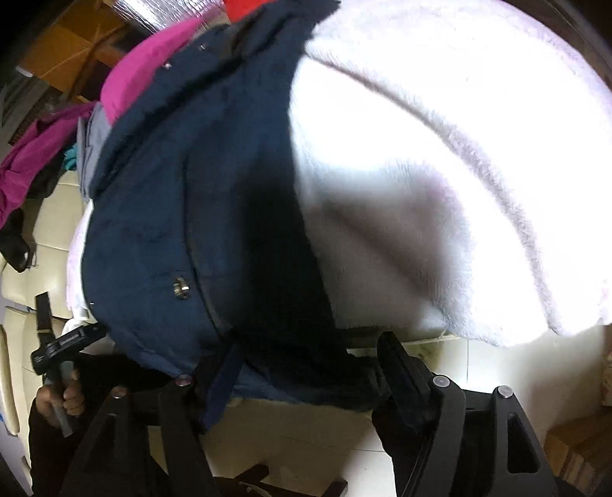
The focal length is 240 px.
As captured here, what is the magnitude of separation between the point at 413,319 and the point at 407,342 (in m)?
0.01

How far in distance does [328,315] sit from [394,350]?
0.107 ft

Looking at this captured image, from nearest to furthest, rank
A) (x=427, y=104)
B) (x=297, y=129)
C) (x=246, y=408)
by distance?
(x=427, y=104), (x=297, y=129), (x=246, y=408)

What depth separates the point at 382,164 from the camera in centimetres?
9.1

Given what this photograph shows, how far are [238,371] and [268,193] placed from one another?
80 millimetres

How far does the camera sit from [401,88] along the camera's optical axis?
8.4 centimetres

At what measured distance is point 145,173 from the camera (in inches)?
4.74

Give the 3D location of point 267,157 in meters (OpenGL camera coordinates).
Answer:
(-0.018, 0.043, -0.105)

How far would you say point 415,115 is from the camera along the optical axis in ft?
0.28

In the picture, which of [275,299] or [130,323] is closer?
[275,299]

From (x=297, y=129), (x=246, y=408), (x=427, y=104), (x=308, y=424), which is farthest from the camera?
(x=246, y=408)

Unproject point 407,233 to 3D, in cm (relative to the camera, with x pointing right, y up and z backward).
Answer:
(3.9, 0.6, -8.7)

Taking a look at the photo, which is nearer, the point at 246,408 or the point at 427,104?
the point at 427,104

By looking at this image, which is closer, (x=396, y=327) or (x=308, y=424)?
(x=396, y=327)

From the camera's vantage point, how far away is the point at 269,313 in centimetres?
10.1

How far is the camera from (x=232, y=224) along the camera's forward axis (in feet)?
0.34

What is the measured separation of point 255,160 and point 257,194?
0.02 meters

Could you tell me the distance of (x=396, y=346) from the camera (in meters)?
0.09

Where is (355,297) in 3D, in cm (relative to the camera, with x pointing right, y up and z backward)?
(2.1, -2.1, -9.9)

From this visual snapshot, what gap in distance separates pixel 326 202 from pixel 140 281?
0.12 m

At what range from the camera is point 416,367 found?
7.4 centimetres

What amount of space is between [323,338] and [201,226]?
78 mm

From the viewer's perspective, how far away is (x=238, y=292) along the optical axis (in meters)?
0.10
